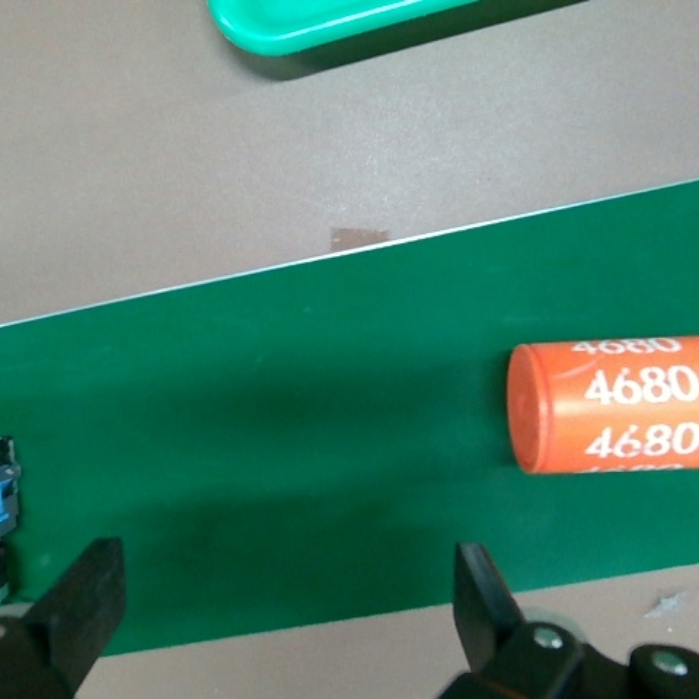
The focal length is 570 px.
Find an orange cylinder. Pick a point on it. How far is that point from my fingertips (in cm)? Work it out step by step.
Where the fingertips would meet: at (294, 557), depth: about 16.4 cm
Orange cylinder: at (650, 404), depth: about 17.6 cm
Ahead = object depth - fingertip depth = 17.6 - 16.4 = 1.2 cm
Right of the fingertips: about 11.1 cm
Down from the fingertips: about -4.3 cm
Distance = sqrt(ahead^2 + right^2 + down^2) = sqrt(1.2^2 + 11.1^2 + (-4.3)^2) = 12.0 cm
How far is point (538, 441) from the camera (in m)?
0.181
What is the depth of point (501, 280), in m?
0.210
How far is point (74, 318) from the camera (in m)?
0.221
